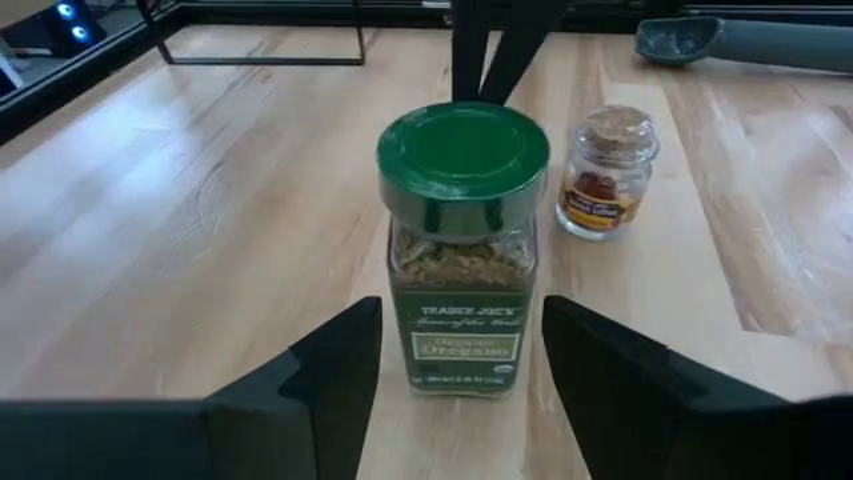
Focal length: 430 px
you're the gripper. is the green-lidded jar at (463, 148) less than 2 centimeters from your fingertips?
no
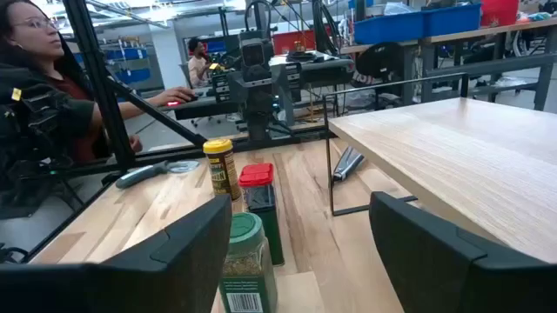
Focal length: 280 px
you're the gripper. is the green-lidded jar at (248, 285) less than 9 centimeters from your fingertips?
no
